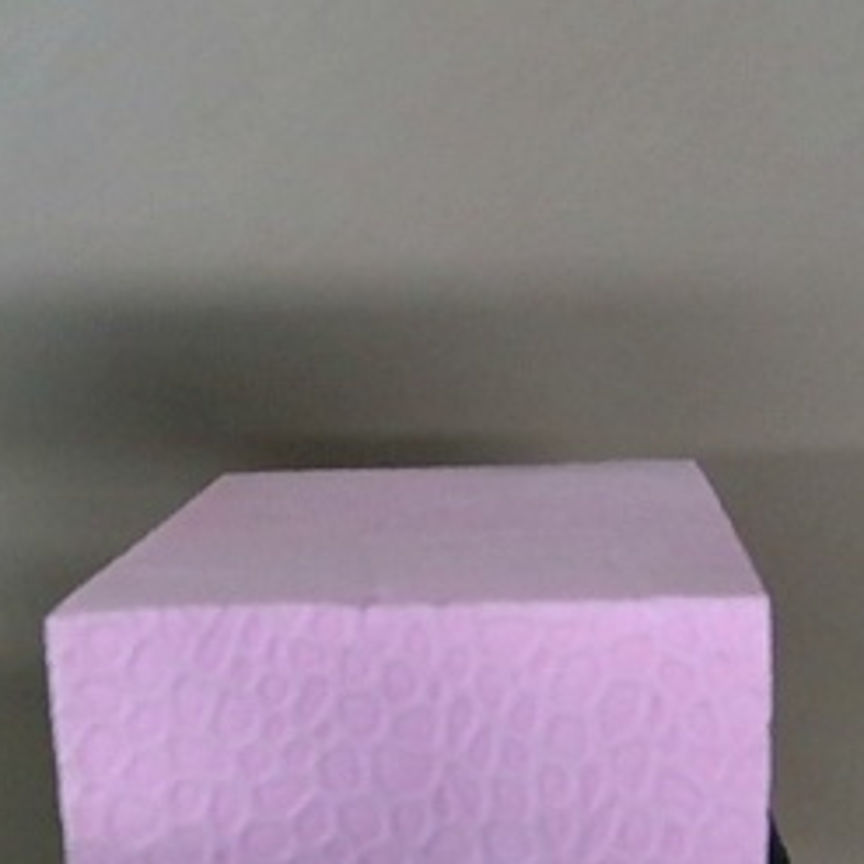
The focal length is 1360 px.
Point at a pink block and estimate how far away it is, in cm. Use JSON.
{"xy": [418, 736], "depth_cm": 10.9}
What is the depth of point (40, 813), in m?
0.277
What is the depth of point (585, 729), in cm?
10.8
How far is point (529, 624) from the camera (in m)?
0.107
